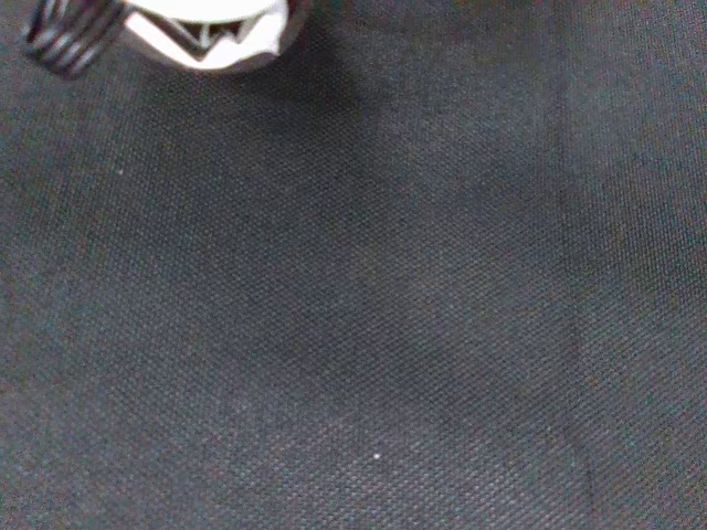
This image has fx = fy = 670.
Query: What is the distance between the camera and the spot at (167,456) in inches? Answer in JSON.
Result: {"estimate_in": 3.7}
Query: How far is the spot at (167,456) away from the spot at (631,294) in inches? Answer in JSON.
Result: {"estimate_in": 3.1}
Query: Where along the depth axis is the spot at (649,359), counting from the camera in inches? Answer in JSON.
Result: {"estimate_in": 4.3}
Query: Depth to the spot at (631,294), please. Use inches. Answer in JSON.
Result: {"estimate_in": 4.5}
